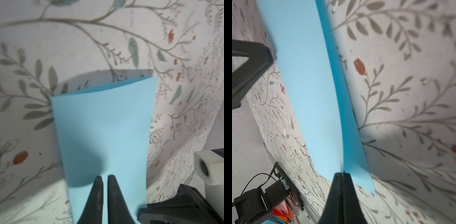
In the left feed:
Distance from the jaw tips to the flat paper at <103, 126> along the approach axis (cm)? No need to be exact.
2 cm
